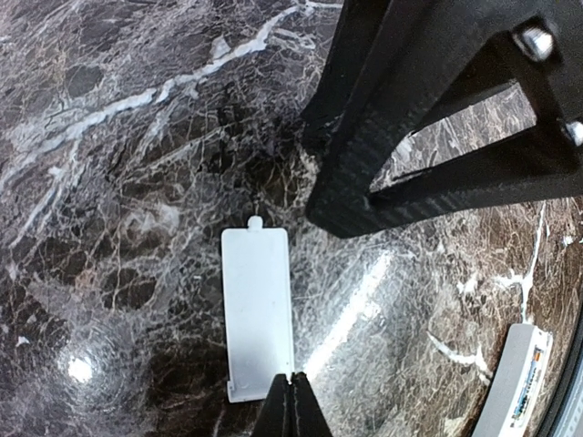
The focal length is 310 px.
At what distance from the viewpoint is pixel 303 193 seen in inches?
4.73

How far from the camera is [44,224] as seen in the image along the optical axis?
0.088 meters

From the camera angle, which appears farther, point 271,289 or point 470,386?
point 470,386

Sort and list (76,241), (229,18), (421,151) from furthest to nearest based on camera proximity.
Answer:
(421,151), (229,18), (76,241)

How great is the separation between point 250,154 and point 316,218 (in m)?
0.050

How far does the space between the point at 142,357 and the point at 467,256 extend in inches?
6.16

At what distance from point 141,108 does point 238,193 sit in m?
0.050

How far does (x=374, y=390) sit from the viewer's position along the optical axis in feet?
0.383

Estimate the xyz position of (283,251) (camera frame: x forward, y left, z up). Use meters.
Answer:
(0.113, 0.000, -0.012)

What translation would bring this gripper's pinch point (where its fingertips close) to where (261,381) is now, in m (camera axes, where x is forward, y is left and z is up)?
(0.010, 0.010, -0.004)

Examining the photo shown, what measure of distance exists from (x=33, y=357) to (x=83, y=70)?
4.40 inches

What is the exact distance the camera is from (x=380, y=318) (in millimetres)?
122

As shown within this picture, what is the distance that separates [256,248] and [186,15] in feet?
0.356

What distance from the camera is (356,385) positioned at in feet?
0.376

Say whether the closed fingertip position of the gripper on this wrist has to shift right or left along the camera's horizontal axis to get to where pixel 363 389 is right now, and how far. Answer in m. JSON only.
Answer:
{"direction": "right", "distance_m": 0.031}

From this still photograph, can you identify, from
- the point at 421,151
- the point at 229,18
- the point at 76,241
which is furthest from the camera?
the point at 421,151

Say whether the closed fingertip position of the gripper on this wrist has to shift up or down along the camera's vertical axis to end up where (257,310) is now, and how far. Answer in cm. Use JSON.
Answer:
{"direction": "up", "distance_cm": 2.2}

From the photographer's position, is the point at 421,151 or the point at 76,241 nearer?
the point at 76,241

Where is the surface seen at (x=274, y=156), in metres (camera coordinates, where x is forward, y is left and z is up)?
(0.119, 0.003, 0.025)

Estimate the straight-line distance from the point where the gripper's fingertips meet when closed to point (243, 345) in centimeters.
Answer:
2.2

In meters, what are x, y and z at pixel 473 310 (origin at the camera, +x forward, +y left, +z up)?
(0.141, -0.101, -0.049)

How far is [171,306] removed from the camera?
0.324 ft

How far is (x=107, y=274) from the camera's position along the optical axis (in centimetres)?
9.3

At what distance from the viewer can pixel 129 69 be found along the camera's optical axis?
10.6cm

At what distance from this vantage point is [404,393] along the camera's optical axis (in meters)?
0.121

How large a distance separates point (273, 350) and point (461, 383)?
110 mm

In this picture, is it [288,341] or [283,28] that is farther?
[283,28]
